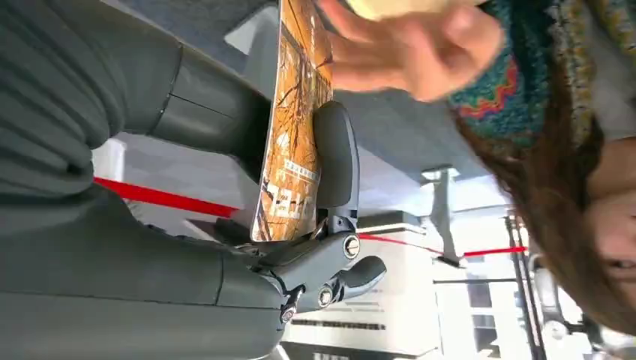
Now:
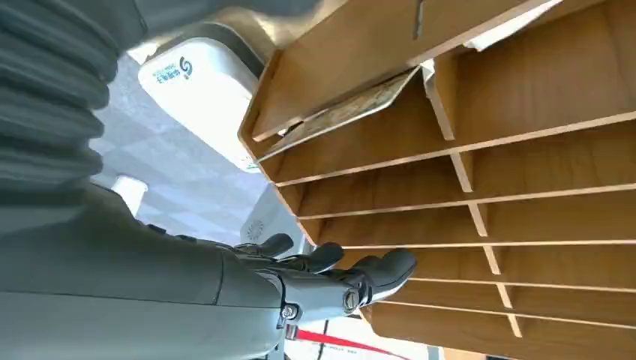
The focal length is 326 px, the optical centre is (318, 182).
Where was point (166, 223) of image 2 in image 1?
[160, 184]
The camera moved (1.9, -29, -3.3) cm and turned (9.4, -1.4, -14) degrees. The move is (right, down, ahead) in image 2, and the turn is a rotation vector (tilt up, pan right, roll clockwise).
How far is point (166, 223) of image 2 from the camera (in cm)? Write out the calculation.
Same point in image 1: (160, 184)
Lens distortion: small
Corrected for the turn = (160, 184) rotated by (-9.4, 1.4, 14) degrees = (167, 200)
Disparity in y = 200 - 223 = -23 px
Pixels from centre = 200 - 182 = 18 px
Depth = (focal length * move down - pixels from centre * move ahead) / disparity = (326 * (-29) - 18 * (-3.3)) / (-23) = (-9454 - (-59.4)) / (-23) = -9394.6 / (-23) = 408.5 cm
